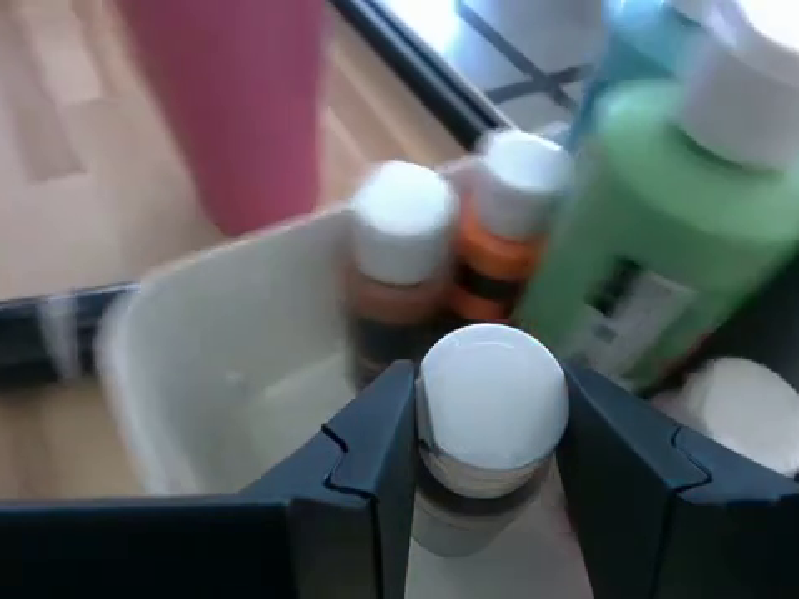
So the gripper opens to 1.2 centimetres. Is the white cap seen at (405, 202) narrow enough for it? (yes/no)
no

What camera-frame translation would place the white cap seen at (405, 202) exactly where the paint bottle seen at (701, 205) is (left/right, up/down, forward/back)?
5.9 centimetres to the right, 0.8 centimetres down, 4.2 centimetres back

